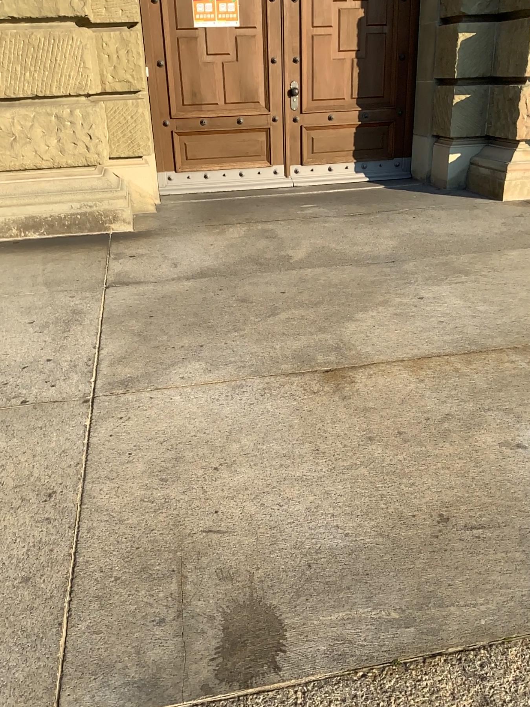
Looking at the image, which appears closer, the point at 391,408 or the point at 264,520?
the point at 264,520

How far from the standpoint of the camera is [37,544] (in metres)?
1.68

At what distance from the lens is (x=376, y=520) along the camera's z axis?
1.73 meters

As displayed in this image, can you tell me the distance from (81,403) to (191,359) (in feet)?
1.73

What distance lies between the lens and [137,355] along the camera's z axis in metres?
2.78

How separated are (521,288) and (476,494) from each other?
1920mm

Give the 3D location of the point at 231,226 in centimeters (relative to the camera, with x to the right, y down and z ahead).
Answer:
(-25, -98, 480)

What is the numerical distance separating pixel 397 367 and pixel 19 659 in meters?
1.75

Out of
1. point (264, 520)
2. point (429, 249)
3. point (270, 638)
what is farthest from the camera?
point (429, 249)

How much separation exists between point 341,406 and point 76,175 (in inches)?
131

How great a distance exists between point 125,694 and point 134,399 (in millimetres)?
1271

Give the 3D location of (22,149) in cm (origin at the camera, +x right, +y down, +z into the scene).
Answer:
(-180, -151, 464)

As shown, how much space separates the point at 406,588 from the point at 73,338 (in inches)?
80.5

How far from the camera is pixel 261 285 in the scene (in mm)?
3581

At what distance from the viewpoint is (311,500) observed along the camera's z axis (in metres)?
1.82

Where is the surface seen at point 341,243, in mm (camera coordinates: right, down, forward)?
(522, -751, 4275)

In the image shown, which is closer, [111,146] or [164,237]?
[164,237]

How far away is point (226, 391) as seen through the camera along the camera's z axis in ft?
8.04

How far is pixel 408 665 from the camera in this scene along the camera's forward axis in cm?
132

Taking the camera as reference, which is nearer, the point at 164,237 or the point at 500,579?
the point at 500,579

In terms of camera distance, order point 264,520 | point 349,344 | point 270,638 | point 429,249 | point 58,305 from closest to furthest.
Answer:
point 270,638, point 264,520, point 349,344, point 58,305, point 429,249

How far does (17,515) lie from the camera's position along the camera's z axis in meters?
1.80

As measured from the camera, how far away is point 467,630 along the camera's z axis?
1.38m
